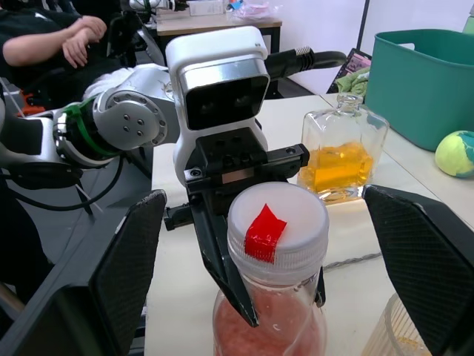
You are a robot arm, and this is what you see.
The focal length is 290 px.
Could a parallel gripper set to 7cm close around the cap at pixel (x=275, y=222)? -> Yes.
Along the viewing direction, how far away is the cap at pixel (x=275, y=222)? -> About 9.9cm.
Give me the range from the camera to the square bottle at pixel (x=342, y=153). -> About 36.4cm.
